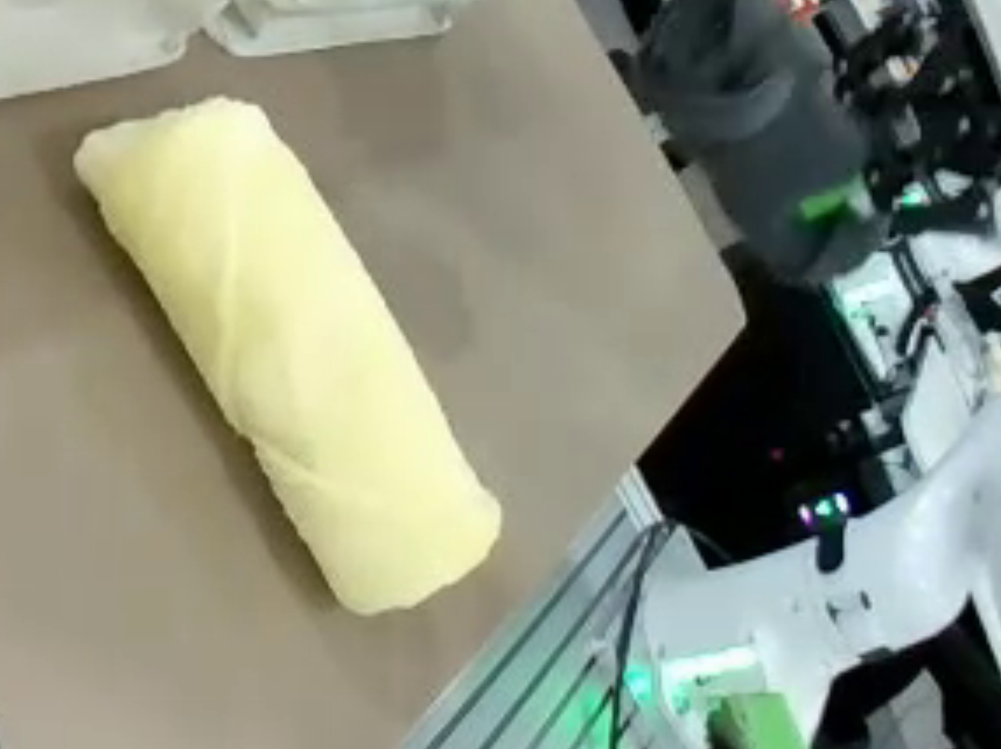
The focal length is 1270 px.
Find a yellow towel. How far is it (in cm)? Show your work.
Position in the image: (292, 337)
Edges: (156, 116), (444, 584)
Apparent size = sqrt((444 - 156)^2 + (584 - 116)^2) = 550 px
Actual size: about 21.3 cm
Distance = focal length * actual size / apparent size = 1270 * 21.3 / 550 = 49.2 cm
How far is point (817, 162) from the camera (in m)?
0.59
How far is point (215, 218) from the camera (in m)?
0.48
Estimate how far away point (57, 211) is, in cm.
49.7
